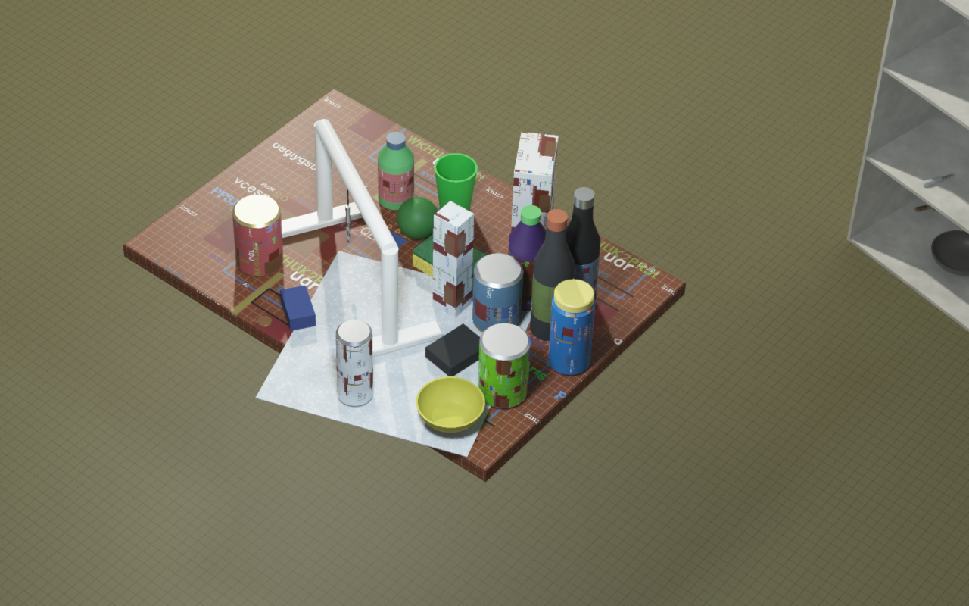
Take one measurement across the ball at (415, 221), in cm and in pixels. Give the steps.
True span ~ 6.5 cm
Edges: (412, 238), (420, 197)
Span in pixels = sqrt((420 - 412)**2 + (238 - 197)**2) = 42 px
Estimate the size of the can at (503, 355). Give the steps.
True span ~ 12.6 cm
Edges: (502, 407), (505, 323)
Span in pixels = sqrt((505 - 502)**2 + (407 - 323)**2) = 84 px
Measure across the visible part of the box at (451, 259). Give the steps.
True span ~ 5.8 cm
Edges: (433, 259), (472, 260)
Span in pixels = sqrt((472 - 433)**2 + (260 - 259)**2) = 39 px
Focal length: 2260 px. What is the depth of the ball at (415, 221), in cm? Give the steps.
Depth = focal length * true span / span in pixels = 2260 * 6.5 / 42 = 349.8 cm
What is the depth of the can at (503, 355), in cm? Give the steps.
Depth = focal length * true span / span in pixels = 2260 * 12.6 / 84 = 339.0 cm
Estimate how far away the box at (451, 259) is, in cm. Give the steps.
Depth = focal length * true span / span in pixels = 2260 * 5.8 / 39 = 336.1 cm
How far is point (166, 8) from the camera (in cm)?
537.1
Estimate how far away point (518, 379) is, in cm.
328.7
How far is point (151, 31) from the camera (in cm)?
530.9
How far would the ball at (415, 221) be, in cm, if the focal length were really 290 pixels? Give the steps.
Depth = focal length * true span / span in pixels = 290 * 6.5 / 42 = 44.9 cm
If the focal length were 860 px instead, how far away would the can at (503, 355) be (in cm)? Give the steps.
Depth = focal length * true span / span in pixels = 860 * 12.6 / 84 = 129.0 cm
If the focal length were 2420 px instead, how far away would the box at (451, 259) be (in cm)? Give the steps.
Depth = focal length * true span / span in pixels = 2420 * 5.8 / 39 = 359.9 cm
